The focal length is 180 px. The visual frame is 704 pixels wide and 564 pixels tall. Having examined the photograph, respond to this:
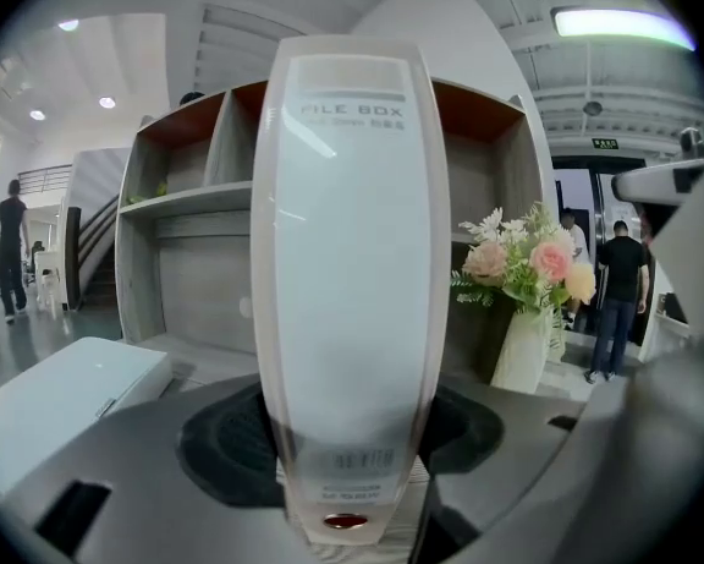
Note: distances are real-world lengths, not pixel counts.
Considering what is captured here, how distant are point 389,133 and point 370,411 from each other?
0.090 m

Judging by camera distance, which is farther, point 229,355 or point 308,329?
point 229,355

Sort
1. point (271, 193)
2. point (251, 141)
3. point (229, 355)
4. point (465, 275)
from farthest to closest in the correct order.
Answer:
point (229, 355)
point (251, 141)
point (465, 275)
point (271, 193)

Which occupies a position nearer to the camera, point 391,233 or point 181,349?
point 391,233

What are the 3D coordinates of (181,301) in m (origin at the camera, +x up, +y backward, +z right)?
(-0.053, -0.378, -0.452)

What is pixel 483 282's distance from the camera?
21.0 centimetres

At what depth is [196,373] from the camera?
27.2 centimetres

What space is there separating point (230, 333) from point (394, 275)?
0.471 metres

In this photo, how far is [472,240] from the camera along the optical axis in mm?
229

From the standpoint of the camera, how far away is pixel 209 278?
1.215ft

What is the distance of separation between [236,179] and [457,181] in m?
0.454

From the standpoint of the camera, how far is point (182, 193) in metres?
0.223

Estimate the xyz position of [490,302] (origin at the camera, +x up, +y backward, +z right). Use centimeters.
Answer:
(-2.9, -22.7, 19.5)

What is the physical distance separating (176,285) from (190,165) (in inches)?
12.84

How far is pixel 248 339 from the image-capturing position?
38.7 cm

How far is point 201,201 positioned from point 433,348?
0.396 m

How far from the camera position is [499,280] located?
0.619ft

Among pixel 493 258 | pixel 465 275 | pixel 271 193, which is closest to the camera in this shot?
pixel 271 193

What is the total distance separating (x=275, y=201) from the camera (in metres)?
0.046

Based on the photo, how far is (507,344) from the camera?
0.217 metres

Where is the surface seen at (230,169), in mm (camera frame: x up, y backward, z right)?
(207, -266, -219)

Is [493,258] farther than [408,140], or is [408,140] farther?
[493,258]

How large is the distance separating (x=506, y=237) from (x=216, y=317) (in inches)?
22.46
